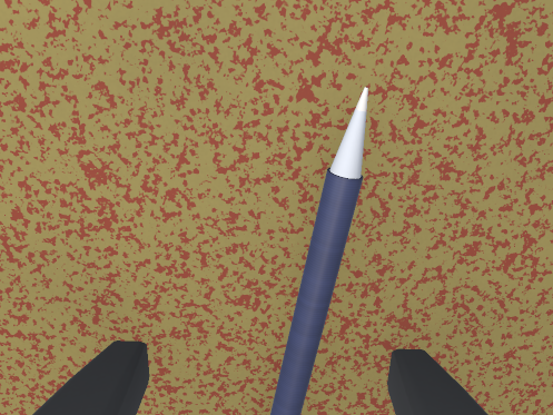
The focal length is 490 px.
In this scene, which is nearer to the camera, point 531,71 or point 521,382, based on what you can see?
point 531,71

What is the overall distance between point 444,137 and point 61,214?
0.290 feet

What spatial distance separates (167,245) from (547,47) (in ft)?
0.306

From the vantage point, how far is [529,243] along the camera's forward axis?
0.117m

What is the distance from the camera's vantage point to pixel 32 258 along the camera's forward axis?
11.7cm

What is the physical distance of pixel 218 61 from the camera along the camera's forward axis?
101 millimetres

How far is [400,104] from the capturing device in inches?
4.12

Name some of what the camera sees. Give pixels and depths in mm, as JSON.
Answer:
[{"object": "pen", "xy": [314, 296], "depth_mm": 113}]

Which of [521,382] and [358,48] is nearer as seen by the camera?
[358,48]

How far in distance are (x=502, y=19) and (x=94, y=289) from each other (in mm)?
110

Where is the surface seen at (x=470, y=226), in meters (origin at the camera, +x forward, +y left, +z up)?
(0.116, -0.046, -0.005)

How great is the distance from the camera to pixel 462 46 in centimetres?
10.0

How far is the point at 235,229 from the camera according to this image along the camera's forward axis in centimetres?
11.5

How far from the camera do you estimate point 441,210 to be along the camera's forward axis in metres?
0.114

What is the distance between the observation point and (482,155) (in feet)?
0.358

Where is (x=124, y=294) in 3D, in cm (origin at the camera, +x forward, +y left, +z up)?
(12.1, 3.8, -2.2)

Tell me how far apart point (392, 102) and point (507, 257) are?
49 mm
